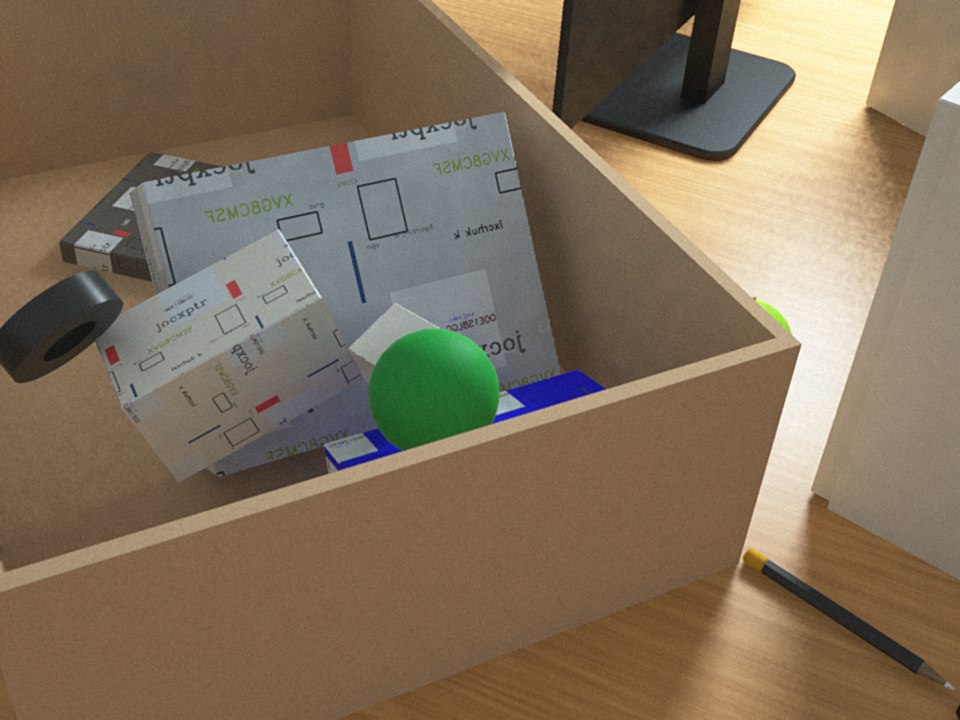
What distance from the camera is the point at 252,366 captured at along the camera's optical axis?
63.8 cm

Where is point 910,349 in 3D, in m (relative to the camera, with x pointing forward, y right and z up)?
(0.668, 0.238, 0.006)

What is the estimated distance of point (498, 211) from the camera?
770 millimetres

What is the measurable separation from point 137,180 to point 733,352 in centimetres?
56.4

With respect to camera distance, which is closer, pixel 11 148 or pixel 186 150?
pixel 11 148

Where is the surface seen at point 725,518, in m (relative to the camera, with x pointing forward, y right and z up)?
(0.684, 0.139, -0.090)

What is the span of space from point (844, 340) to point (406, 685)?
44.5 centimetres

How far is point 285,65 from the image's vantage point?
1.05m

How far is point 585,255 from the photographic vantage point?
2.555 ft

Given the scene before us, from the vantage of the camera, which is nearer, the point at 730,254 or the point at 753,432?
the point at 753,432

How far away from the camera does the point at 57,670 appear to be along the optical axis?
0.51 m

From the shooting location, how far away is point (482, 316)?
768 millimetres

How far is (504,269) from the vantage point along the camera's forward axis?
2.535 feet

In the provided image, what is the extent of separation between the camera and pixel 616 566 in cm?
66.2

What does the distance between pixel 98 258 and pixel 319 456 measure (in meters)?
0.26

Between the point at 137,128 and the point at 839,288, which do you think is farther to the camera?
the point at 137,128

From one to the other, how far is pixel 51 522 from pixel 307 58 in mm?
509
